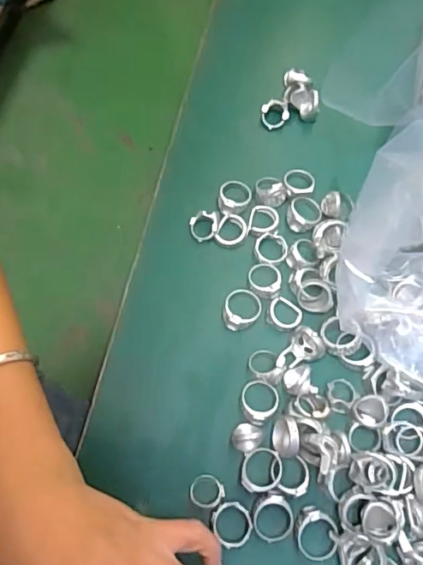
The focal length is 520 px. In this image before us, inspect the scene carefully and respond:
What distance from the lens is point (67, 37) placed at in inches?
51.71

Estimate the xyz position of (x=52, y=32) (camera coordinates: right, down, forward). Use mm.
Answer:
(-403, -634, 1308)

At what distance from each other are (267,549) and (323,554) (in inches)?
1.29

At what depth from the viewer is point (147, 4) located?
4.445ft

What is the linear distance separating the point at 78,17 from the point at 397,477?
1.36m

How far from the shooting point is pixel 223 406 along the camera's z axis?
0.34m

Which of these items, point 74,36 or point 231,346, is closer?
point 231,346

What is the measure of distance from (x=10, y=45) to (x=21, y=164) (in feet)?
1.12

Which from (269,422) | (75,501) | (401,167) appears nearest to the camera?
(75,501)

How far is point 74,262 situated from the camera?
1.09 m

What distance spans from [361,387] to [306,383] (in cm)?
3.8

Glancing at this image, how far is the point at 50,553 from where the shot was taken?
0.25m

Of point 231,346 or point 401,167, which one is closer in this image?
point 401,167

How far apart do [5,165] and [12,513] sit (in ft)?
3.46

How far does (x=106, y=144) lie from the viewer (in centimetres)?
124.1

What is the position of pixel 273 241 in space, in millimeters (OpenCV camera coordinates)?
(45, -30, 380)

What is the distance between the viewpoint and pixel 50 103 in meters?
1.25

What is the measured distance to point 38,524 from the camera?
0.26 metres

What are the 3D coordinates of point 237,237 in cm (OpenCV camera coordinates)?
(1.9, -3.3, 38.0)

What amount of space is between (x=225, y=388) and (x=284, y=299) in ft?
0.24

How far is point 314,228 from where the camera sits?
37.3 cm

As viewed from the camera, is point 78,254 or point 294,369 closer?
point 294,369

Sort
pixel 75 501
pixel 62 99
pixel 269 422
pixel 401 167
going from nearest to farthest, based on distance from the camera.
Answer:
pixel 75 501 < pixel 401 167 < pixel 269 422 < pixel 62 99
